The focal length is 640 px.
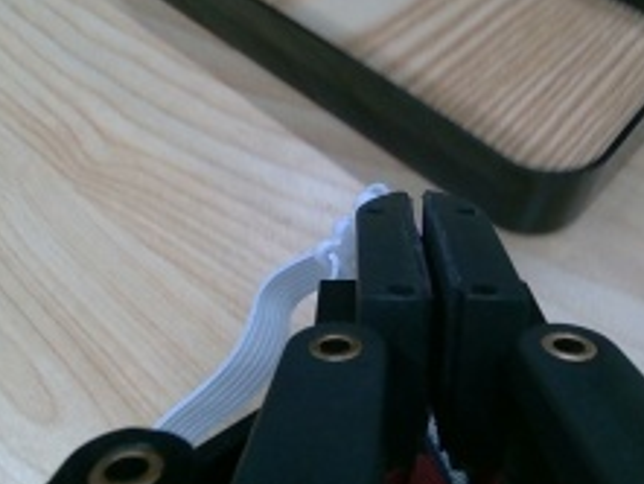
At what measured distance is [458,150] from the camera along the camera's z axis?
162 millimetres

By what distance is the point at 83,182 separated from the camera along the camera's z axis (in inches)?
7.83

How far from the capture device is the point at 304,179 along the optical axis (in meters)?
0.192

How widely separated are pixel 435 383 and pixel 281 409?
0.030 meters

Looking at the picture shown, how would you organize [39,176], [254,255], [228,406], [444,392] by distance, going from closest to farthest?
[444,392] → [228,406] → [254,255] → [39,176]

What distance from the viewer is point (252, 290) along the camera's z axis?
175mm

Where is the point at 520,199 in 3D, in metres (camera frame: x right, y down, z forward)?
(0.051, -0.011, 0.160)

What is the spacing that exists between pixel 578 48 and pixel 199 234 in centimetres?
13.3

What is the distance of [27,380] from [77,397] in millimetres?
15

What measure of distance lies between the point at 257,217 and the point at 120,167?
0.049 meters

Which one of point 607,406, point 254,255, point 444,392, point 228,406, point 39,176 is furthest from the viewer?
point 39,176

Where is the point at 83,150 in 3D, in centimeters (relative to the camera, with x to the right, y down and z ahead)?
(-7.6, -2.9, 20.6)

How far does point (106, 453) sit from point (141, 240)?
0.424ft

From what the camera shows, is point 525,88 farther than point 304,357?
Yes

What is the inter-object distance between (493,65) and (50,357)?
154 mm

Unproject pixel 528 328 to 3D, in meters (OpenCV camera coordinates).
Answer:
(0.026, 0.011, 0.077)

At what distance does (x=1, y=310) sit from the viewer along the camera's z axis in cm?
17.8

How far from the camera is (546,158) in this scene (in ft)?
0.584

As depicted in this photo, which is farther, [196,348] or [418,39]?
[418,39]

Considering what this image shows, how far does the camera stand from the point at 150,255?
18.3cm

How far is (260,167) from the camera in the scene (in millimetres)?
196

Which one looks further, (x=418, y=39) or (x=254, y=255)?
(x=418, y=39)

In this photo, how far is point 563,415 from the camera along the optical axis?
61mm
